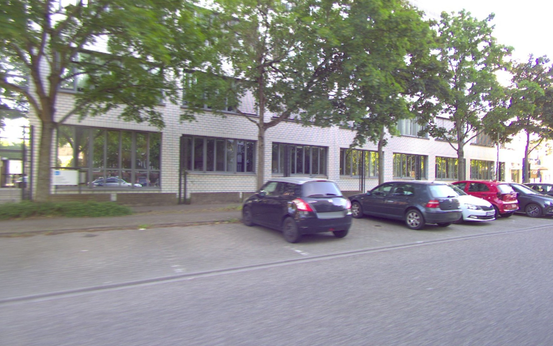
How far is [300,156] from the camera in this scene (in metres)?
25.9

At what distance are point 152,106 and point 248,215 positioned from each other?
7451 millimetres

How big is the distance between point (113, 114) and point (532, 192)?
64.8ft

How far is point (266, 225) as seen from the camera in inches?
353

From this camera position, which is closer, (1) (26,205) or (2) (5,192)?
(1) (26,205)

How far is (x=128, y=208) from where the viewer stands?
33.9 feet

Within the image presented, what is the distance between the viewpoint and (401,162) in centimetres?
3026

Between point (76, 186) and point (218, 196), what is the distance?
6735 millimetres

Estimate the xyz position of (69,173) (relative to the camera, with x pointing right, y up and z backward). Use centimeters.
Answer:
(-814, -1, -1222)

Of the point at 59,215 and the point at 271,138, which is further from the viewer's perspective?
the point at 271,138

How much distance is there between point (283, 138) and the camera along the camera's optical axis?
20.2 meters

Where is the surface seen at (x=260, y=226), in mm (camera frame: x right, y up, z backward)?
(-458, -1478, -8889)

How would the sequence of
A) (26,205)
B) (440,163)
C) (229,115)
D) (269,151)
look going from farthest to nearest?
(440,163)
(269,151)
(229,115)
(26,205)

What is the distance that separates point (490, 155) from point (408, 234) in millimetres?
31410

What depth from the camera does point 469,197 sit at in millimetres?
10953

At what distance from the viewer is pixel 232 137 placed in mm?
18711

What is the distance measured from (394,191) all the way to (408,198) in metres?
0.76

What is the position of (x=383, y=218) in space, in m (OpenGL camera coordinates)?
(3.89, -1.60, -11.19)

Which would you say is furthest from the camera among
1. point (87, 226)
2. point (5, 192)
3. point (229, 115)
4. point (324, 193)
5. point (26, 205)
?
point (229, 115)

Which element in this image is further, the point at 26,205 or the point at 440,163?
the point at 440,163

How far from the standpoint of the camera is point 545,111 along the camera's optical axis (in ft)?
73.6

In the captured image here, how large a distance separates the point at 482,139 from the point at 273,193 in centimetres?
3320

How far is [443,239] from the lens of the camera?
769 cm
